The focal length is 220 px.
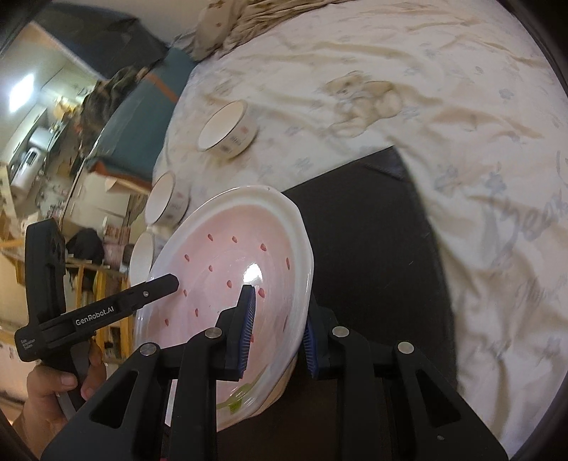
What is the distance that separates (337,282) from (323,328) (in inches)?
4.61

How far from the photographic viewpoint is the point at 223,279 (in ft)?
0.558

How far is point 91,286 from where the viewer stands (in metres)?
1.513

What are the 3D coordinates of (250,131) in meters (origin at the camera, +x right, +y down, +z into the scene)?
(-0.039, -0.165, 0.315)

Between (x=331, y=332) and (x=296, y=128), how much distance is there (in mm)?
280

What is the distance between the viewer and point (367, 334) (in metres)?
0.161

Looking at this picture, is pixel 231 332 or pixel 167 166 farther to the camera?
pixel 167 166

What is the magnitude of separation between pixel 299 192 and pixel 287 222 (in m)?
0.138

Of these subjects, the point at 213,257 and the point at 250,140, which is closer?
the point at 213,257

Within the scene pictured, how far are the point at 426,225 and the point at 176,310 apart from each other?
0.237 meters

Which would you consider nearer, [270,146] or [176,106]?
[270,146]

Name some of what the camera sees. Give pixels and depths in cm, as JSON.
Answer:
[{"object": "mat", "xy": [373, 248], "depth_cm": 18.2}]

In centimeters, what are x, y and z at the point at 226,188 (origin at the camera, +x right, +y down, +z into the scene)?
(-7.6, -7.4, 33.1)

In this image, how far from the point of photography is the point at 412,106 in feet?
0.568

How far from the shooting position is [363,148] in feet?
0.705

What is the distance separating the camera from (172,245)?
0.189 meters

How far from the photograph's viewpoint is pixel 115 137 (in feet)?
1.412

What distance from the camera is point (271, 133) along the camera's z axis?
31.1 centimetres
